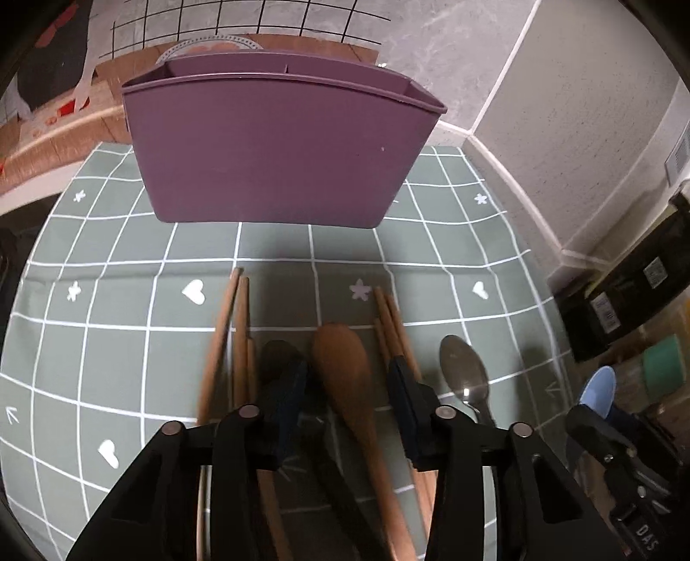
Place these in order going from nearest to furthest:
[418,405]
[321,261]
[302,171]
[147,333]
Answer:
[418,405] → [147,333] → [302,171] → [321,261]

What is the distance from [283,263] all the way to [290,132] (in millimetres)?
79

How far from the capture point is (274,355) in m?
0.128

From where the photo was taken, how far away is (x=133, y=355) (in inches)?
4.17

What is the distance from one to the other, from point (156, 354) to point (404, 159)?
0.180m

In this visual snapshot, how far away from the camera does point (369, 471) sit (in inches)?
4.23

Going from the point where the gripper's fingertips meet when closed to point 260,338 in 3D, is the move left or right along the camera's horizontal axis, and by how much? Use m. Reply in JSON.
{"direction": "left", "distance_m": 0.044}

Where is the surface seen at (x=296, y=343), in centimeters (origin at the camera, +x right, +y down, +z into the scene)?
(-2.6, 2.7, 13.6)

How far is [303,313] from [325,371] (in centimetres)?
3.8

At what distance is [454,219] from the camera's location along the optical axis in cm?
22.7

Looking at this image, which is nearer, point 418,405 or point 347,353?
point 418,405

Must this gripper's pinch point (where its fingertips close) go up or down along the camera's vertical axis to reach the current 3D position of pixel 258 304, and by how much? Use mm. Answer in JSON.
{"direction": "up", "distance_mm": 28}

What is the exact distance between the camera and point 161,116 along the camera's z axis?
0.090 m

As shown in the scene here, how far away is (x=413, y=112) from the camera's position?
0.378 feet

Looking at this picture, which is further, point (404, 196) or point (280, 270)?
point (404, 196)

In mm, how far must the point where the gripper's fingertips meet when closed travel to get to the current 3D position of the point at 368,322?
31

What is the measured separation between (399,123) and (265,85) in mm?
73

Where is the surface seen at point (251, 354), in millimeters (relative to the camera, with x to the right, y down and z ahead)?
(-47, 31, 124)

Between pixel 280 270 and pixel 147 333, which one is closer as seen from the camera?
pixel 147 333

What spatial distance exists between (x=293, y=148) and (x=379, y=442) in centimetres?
16.2

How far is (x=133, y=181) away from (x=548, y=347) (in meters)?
0.387

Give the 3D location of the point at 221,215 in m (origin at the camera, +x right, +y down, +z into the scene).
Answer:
(-0.085, -0.052, 0.162)

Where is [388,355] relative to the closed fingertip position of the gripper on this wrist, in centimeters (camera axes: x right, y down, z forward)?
(2.4, 0.1, 1.3)

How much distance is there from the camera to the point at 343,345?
0.125 metres

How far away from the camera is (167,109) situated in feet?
0.288

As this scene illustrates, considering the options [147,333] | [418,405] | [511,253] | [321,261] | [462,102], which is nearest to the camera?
[418,405]

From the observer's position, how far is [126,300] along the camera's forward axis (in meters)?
0.119
